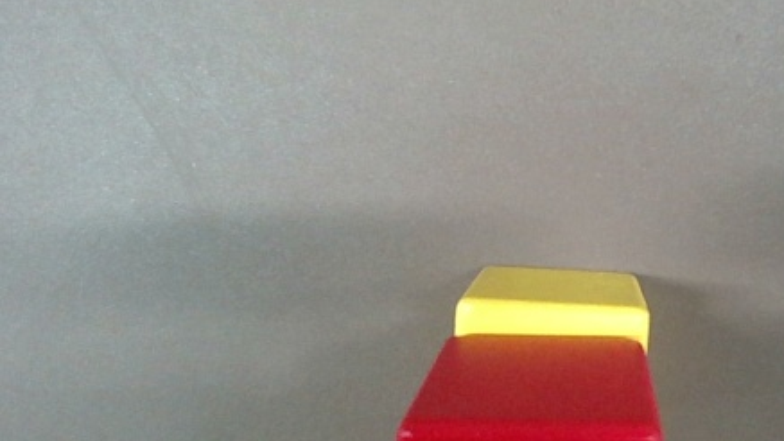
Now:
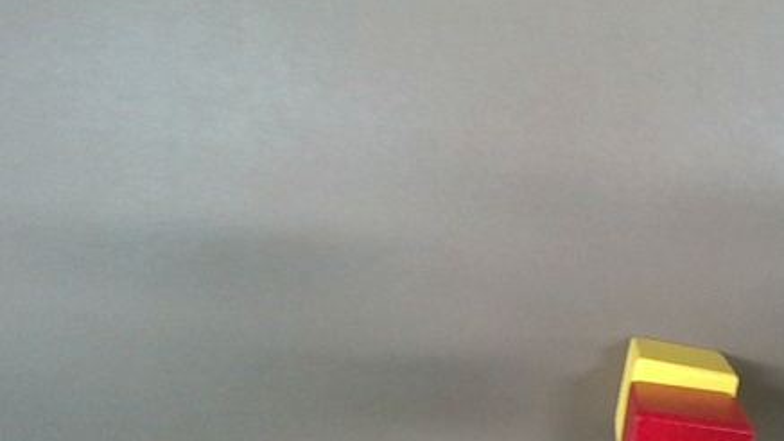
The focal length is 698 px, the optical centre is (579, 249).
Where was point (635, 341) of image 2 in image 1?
[486, 273]
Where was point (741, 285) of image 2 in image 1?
[658, 158]
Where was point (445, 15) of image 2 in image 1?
out of view
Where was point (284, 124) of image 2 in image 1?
out of view
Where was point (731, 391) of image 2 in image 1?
[637, 335]
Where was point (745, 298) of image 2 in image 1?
[666, 178]
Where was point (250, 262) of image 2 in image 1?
out of view
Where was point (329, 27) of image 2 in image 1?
out of view
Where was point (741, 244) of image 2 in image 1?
[648, 86]
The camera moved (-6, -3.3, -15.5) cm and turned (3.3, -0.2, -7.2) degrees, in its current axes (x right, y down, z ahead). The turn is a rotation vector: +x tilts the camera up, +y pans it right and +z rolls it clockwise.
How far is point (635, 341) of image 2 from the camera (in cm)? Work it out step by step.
Match in image 1: (486, 273)
Lens distortion: small
With the camera's turn undone = (486, 273) rotated by (-3.3, 0.2, 7.2) degrees = (483, 301)
Parallax in x = 483 - 635 = -152 px
Pixels from centre = 483 - 579 = -96 px
Depth = (focal length * move right - pixels from centre * move ahead) / parallax = (698 * (-6) - (-96) * (-15.5)) / (-152) = (-4188 - 1488) / (-152) = -5676 / (-152) = 37.3 cm
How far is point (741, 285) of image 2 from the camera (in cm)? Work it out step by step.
Match in image 1: (658, 158)
Lens distortion: small
With the camera's turn undone = (658, 158) rotated by (-3.3, 0.2, 7.2) degrees = (668, 209)
Parallax in y = 209 - 285 = -76 px
Pixels from centre = 209 - 249 = -40 px
Depth = (focal length * move down - pixels from centre * move ahead) / parallax = (698 * (-3.3) - (-40) * (-15.5)) / (-76) = (-2303.4 - 620) / (-76) = -2923.4 / (-76) = 38.5 cm
